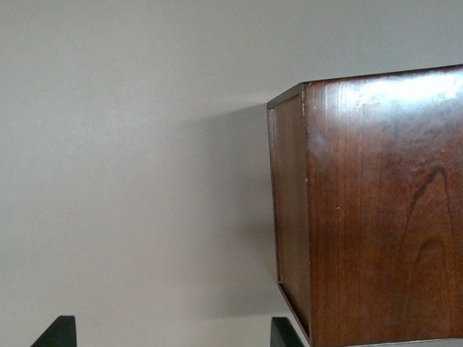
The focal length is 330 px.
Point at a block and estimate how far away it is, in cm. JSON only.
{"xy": [367, 149], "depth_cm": 38.9}
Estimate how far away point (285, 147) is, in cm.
49.6
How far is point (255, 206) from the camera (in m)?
0.619
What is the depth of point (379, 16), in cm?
55.2
